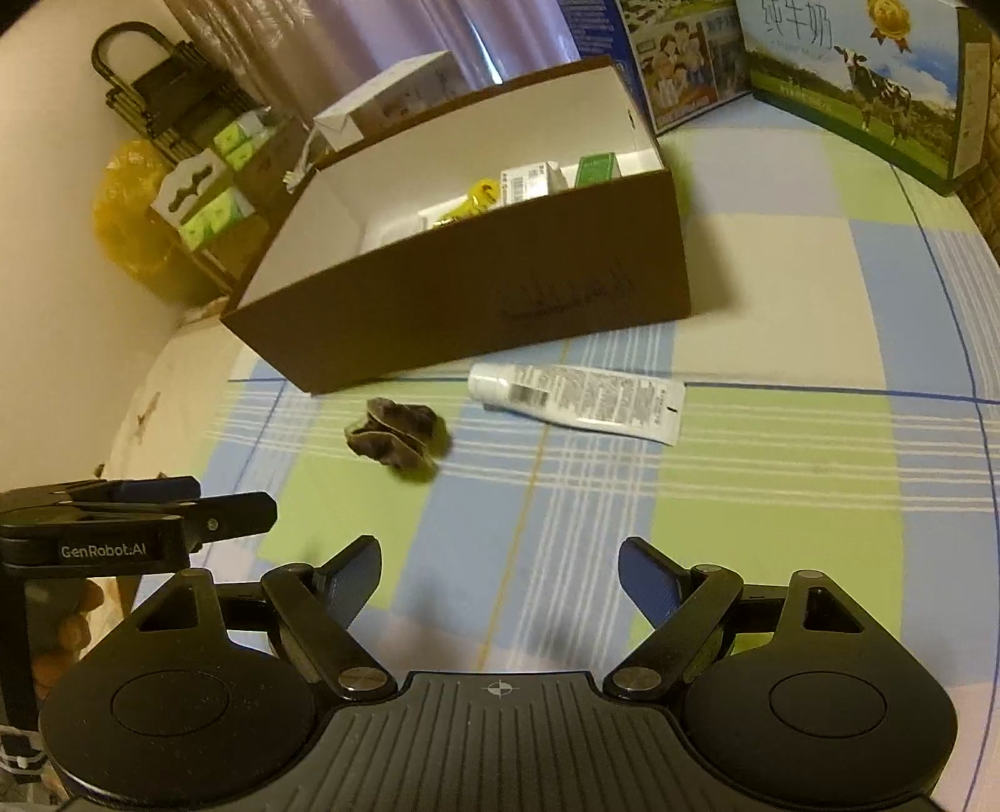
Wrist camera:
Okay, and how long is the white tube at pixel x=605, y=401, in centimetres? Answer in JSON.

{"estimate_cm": 13.8}

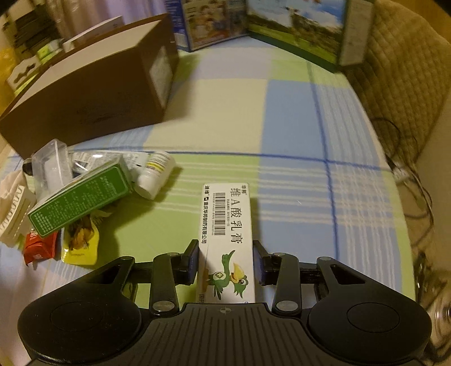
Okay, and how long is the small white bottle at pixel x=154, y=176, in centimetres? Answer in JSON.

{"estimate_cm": 5.1}

